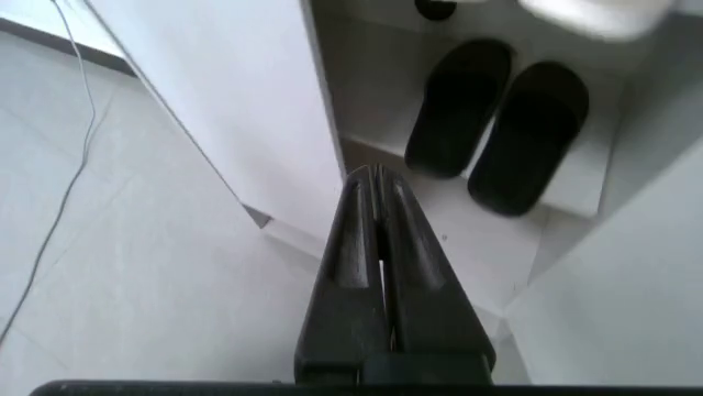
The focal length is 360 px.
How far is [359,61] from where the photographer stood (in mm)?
595

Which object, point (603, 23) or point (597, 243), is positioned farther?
point (597, 243)

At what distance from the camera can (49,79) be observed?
129.0cm

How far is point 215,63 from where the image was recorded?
1.275ft

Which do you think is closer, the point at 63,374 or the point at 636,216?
the point at 636,216

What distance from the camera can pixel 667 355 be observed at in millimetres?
286

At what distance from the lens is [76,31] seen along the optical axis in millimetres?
1031

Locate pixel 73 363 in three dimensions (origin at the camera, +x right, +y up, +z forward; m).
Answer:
(-0.642, -0.395, 0.828)

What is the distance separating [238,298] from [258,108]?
0.58 meters

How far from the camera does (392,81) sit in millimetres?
565

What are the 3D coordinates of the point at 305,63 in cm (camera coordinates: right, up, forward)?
(-3.8, 12.0, 32.5)

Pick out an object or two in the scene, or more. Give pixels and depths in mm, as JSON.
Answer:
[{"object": "black slippers", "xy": [529, 138], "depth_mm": 475}]

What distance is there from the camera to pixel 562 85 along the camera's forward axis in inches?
19.94

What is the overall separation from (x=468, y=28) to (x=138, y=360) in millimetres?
971

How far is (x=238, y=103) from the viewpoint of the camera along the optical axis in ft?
1.44

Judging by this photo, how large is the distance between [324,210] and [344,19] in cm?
35.0

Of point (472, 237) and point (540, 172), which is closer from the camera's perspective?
point (540, 172)

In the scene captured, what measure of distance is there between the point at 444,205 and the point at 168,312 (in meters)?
0.70
